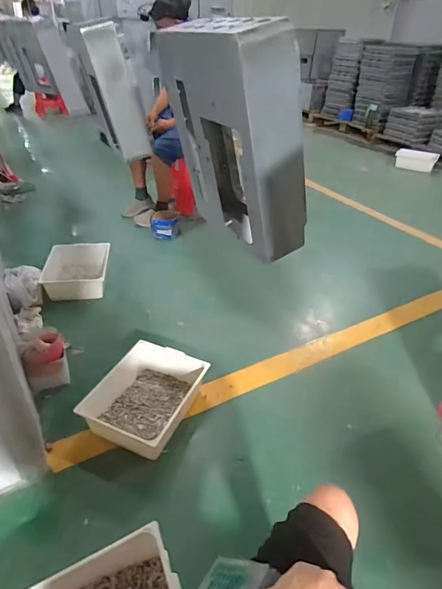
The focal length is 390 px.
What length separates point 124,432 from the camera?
1.140 metres

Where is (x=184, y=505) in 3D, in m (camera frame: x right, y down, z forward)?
(-0.096, 0.561, 1.036)

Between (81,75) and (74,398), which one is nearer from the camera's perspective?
(74,398)

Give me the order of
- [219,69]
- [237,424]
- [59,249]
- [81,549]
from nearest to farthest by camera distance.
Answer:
[219,69], [81,549], [237,424], [59,249]

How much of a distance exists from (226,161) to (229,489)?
35.48 inches

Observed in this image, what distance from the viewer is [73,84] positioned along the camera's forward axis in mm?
2060

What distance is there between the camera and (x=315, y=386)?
1433mm

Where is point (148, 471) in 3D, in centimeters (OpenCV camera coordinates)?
(-20.3, 49.6, 109.2)

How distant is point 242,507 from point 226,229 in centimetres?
74.3

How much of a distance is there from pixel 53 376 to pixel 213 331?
2.066ft

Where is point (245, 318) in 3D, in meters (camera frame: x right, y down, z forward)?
(0.104, 0.104, 1.665)

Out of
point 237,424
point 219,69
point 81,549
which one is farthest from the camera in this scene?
point 237,424

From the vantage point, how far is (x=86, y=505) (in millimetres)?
1015

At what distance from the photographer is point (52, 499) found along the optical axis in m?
1.035

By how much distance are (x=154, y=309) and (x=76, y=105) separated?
1291 millimetres

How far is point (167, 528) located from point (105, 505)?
0.182 m

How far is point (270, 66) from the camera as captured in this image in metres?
0.660

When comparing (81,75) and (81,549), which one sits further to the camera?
(81,75)

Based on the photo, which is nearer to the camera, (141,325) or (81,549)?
(81,549)

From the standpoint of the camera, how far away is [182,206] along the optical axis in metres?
2.575

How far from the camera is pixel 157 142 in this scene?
229.9cm

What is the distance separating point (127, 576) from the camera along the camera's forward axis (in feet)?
2.595

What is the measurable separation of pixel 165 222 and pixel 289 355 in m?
1.196
